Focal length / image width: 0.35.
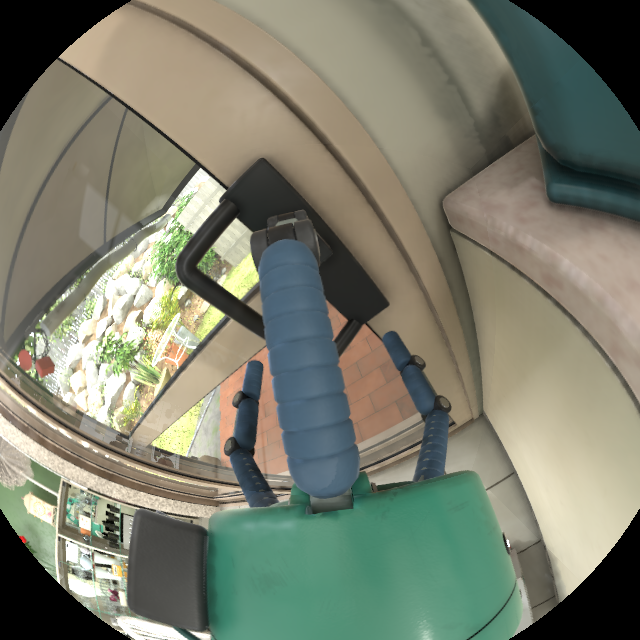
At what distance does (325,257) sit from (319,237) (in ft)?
0.046

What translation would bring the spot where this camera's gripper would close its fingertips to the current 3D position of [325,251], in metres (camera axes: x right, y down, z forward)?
(0.008, -0.042, -0.039)

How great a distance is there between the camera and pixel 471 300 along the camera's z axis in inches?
8.46

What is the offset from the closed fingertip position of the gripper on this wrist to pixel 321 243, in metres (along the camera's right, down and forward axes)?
(0.006, -0.046, -0.043)

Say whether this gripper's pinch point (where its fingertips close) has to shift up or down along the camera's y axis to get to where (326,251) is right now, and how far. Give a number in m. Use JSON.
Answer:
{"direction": "up", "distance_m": 0.042}

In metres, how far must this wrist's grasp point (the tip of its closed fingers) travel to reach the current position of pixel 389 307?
0.085

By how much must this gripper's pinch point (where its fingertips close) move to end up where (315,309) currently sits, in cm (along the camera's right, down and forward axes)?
(0.4, -0.1, -12.8)

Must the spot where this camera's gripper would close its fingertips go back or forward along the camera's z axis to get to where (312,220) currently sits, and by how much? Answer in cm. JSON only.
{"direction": "back", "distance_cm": 4.0}

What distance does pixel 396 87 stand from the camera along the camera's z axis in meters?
0.085

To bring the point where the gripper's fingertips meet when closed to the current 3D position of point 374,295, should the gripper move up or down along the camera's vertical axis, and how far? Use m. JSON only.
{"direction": "up", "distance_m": 0.020}

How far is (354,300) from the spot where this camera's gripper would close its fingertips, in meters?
0.038

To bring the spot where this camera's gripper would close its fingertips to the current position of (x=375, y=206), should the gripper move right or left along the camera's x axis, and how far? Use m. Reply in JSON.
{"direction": "right", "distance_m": 0.046}

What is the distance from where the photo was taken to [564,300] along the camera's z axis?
6.5cm

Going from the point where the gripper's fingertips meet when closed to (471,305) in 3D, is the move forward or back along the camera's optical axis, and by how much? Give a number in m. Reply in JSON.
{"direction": "forward", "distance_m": 0.049}

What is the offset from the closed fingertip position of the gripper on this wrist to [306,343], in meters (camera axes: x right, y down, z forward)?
(0.002, 0.006, -0.132)

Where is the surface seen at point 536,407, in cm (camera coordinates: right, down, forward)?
(24.2, 9.8, 15.2)

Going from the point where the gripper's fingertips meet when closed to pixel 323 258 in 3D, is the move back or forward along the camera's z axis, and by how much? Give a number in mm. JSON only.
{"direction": "back", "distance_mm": 36}

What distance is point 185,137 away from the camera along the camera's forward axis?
90mm
